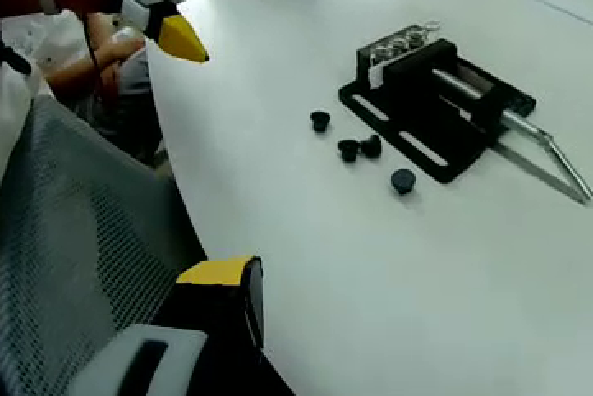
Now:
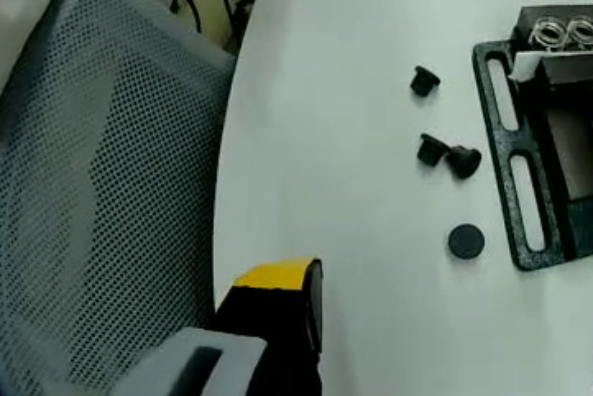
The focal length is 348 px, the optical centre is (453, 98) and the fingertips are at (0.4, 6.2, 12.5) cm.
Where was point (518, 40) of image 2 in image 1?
[363, 69]
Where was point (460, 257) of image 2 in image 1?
[404, 191]
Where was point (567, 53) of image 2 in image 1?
[396, 58]
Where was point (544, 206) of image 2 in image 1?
[432, 143]
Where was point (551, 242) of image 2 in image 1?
[450, 160]
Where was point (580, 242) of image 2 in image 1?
[470, 150]
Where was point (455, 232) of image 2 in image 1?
[393, 177]
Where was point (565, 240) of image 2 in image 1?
[459, 155]
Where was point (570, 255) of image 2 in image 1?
[469, 161]
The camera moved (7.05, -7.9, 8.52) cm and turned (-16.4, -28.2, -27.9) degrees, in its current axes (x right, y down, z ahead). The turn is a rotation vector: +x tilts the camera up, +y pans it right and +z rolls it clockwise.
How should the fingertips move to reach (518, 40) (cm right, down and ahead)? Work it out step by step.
Match in image 1: (363, 69)
Lens distortion: small
With the camera's turn undone = (363, 69) rotated by (16.4, 28.2, 27.9) degrees = (585, -35)
Parallax in y = -35 - 40 = -75 px
Pixels from centre = -35 - 98 = -133 px
Depth = (focal length * move down - pixels from centre * move ahead) / parallax = (348 * (-7.9) - (-133) * 8.52) / (-75) = (-2749.2 - (-1133.16)) / (-75) = -1616.04 / (-75) = 21.5 cm
Right of the camera = (x - centre x) * depth / focal length = (518 - 453) * 21.5 / 348 = 4.0 cm
Down from the camera = (y - centre y) * depth / focal length = (40 - 98) * 21.5 / 348 = -3.6 cm
From the fingertips = (right, down, depth) - fingertips = (4.0, -3.6, 21.5) - (0.4, 6.2, 12.5) = (3.6, -9.8, 9.0) cm
Between the fingers? no
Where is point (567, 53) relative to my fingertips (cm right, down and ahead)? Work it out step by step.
Match in image 1: (396, 58)
Lens distortion: small
With the camera's turn undone = (396, 58) rotated by (16.4, 28.2, 27.9) degrees = (626, -34)
Parallax in y = -34 - 53 = -87 px
Pixels from centre = -34 - 98 = -132 px
Depth = (focal length * move down - pixels from centre * move ahead) / parallax = (348 * (-7.9) - (-132) * 8.52) / (-87) = (-2749.2 - (-1124.64)) / (-87) = -1624.56 / (-87) = 18.7 cm
Right of the camera ≈ 6.4 cm
Down from the camera ≈ -2.5 cm
From the fingertips = (right, down, depth) - fingertips = (6.4, -2.5, 18.7) - (0.4, 6.2, 12.5) = (6.0, -8.7, 6.2) cm
Between the fingers? no
